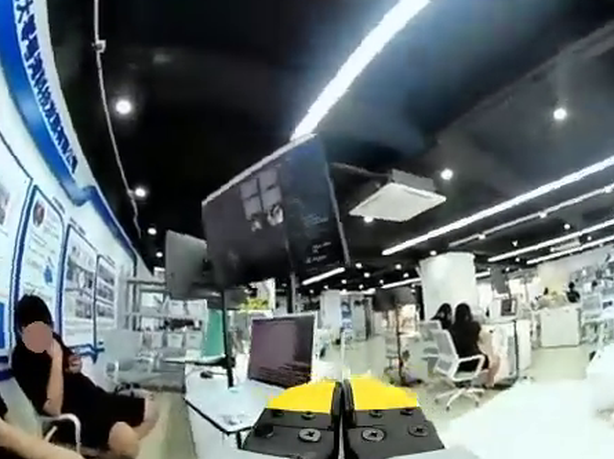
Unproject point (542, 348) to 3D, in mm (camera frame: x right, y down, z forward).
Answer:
(4237, 2121, 3655)

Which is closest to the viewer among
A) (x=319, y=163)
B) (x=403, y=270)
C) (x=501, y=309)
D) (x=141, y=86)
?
(x=319, y=163)

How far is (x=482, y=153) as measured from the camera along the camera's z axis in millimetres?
2886

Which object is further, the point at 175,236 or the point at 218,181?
the point at 218,181

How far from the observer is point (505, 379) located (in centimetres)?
267.0

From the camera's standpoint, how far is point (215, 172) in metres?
3.37

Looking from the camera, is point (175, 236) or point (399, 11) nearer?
point (399, 11)

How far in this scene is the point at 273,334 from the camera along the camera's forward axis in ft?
2.81

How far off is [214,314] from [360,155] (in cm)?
237.4

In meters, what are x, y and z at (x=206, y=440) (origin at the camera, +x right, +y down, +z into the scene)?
(-0.690, 1.313, 1.414)

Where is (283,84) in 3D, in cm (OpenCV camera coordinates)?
(-21.9, -120.0, 219.9)

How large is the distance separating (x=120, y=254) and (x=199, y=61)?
341.6cm

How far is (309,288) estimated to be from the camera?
561.6 cm

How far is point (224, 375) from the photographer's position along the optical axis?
175.8 cm

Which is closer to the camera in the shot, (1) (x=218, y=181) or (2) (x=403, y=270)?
(1) (x=218, y=181)

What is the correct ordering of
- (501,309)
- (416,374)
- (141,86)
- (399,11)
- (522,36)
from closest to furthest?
1. (399,11)
2. (522,36)
3. (141,86)
4. (501,309)
5. (416,374)

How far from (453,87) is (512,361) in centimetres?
335.6

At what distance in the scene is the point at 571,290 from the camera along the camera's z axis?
3622mm

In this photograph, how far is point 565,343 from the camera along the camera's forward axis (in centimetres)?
324.6

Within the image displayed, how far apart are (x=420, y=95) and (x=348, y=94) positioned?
0.64 meters

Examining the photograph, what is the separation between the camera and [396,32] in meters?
1.27

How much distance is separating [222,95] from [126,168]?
1.82 meters

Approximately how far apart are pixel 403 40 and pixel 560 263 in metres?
5.29
